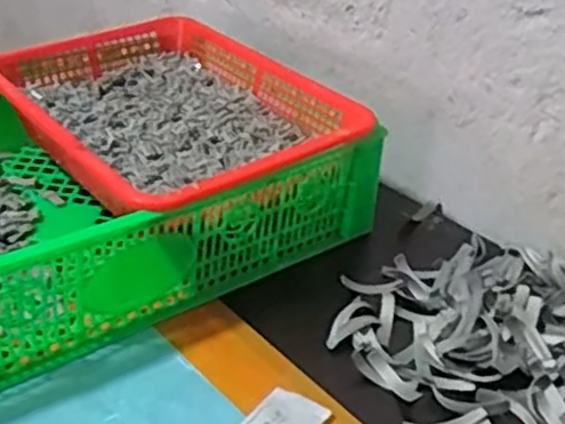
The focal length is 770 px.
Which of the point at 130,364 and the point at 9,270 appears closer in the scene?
the point at 9,270

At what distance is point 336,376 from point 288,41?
1.302 feet

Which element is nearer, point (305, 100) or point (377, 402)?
point (377, 402)

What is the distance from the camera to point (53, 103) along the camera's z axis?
0.688 metres

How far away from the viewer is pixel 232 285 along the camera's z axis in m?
0.604

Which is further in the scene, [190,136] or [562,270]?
[190,136]

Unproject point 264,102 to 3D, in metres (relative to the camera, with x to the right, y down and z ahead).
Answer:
(-0.017, -0.100, 0.698)

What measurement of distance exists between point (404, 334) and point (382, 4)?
309 mm

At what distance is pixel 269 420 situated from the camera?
480mm

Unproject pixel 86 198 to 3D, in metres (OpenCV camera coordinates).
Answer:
(-0.172, -0.012, 0.670)

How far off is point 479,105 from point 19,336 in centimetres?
41.5

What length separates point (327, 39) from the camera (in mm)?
770

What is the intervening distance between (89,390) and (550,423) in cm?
29.3

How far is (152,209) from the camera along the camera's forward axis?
1.645 feet

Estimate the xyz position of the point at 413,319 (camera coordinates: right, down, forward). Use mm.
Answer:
(97, 79, 582)

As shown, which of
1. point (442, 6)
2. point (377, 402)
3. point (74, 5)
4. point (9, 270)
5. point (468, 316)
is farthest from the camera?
point (74, 5)

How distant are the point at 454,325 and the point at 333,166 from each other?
0.153 metres

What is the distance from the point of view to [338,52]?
0.765 m

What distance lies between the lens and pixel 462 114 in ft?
2.227

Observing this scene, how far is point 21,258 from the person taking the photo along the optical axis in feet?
1.468

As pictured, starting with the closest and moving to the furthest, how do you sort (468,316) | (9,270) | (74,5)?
1. (9,270)
2. (468,316)
3. (74,5)

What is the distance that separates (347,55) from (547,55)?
0.695 feet

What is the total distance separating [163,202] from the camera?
1.652 ft
